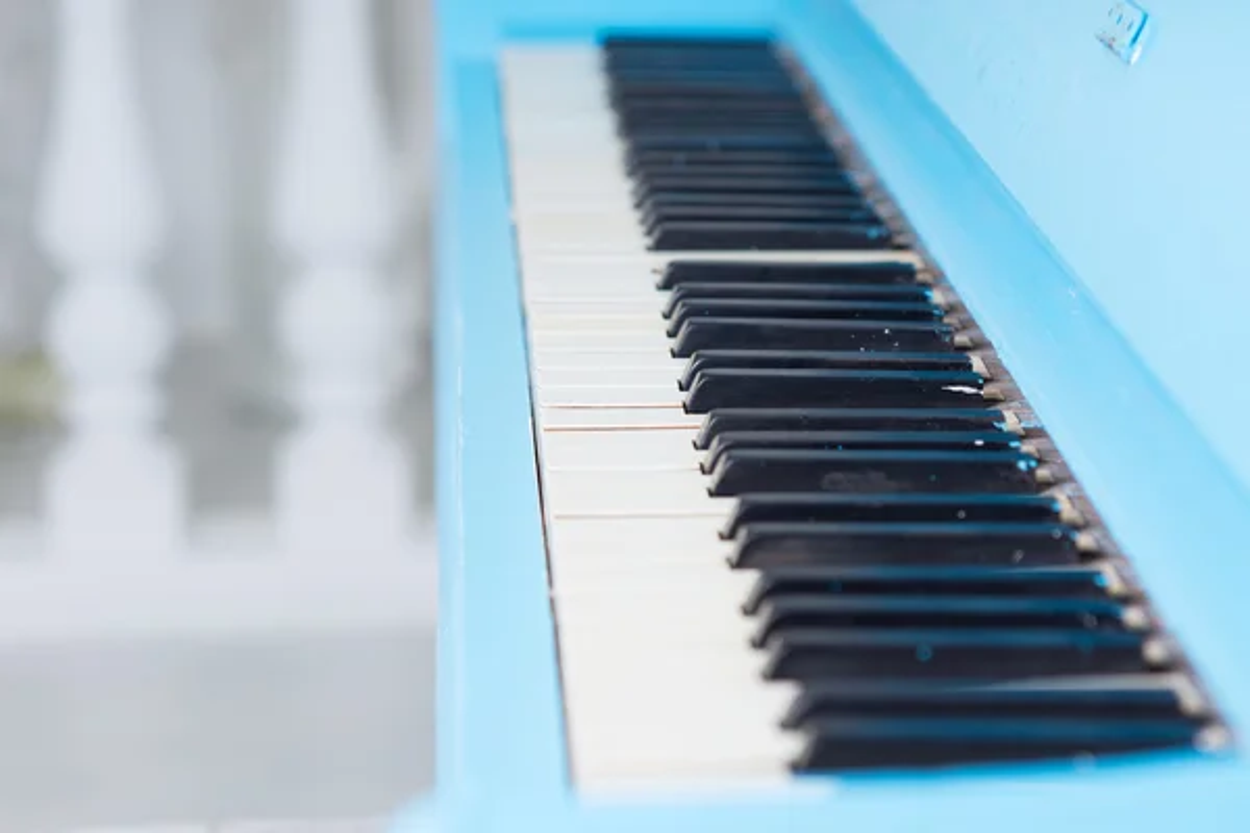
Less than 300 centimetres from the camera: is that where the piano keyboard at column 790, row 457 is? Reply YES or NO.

YES

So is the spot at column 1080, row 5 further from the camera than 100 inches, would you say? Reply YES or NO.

NO

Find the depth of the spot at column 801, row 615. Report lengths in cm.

around 127.5 centimetres

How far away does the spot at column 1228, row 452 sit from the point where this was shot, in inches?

around 51.1 inches

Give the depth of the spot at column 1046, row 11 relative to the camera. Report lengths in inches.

around 62.1 inches

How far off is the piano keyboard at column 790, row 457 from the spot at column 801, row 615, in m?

around 0.154 metres

